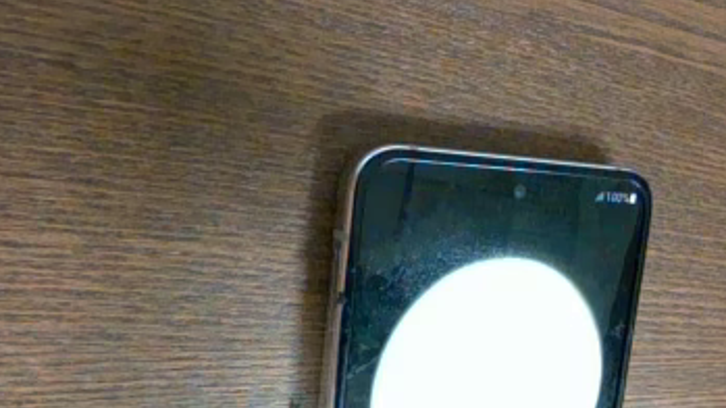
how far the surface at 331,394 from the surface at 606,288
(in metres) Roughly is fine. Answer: Roughly 0.06 metres.
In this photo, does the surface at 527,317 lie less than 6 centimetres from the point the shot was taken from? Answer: No.
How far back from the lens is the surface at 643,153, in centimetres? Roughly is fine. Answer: Roughly 16 centimetres.
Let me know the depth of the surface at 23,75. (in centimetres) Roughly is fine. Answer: Roughly 11 centimetres.
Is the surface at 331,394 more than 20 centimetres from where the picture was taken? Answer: No.
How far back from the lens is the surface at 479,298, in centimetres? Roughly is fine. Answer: Roughly 13 centimetres.
